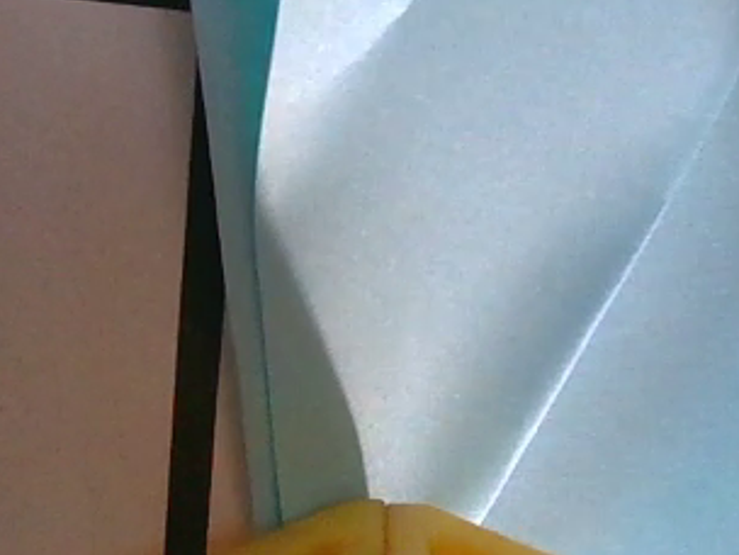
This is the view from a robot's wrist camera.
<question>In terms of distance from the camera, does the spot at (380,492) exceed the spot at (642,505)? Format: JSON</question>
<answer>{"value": false}</answer>
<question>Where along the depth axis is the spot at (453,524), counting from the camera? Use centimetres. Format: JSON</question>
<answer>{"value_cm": 8.7}</answer>
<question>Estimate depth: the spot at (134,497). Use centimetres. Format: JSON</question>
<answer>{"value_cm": 8.2}</answer>
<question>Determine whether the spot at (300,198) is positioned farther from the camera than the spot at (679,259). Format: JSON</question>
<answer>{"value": false}</answer>
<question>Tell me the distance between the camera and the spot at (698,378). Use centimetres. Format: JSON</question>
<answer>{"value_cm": 12.1}</answer>
